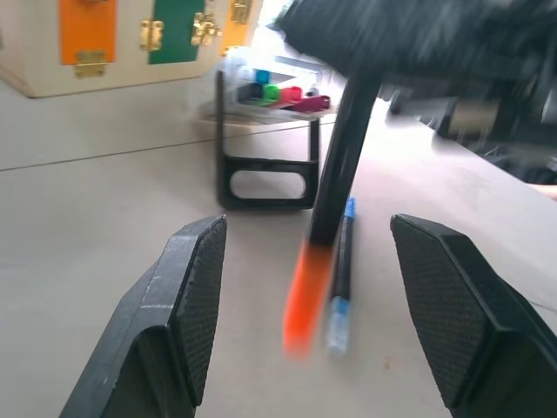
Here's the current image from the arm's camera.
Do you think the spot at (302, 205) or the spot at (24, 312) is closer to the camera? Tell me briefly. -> Should be the spot at (24, 312).
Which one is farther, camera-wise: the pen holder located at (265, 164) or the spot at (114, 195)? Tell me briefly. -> The pen holder located at (265, 164) sits farther back.
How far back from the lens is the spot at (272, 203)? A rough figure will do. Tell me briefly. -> 25 cm or so.
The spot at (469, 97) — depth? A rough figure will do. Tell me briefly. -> The camera is 12 cm from the spot at (469, 97).
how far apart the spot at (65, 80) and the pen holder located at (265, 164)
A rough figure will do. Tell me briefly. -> It comes to 18 cm.
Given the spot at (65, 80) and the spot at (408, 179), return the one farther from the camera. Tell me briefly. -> The spot at (408, 179), by depth.
